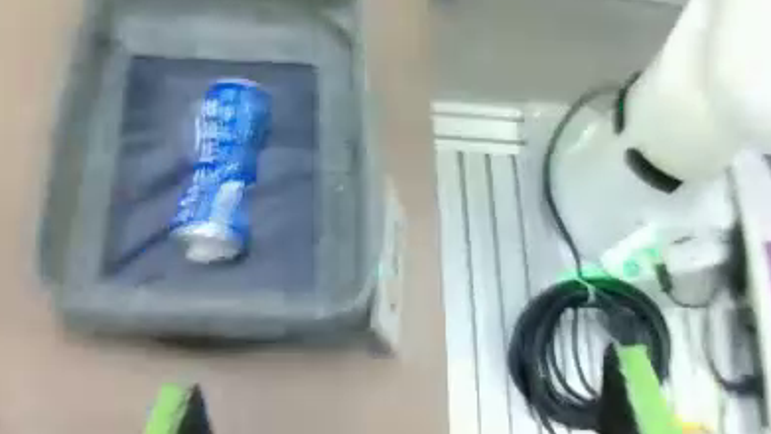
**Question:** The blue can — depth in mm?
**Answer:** ~523 mm

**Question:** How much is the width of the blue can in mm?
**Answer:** ~44 mm

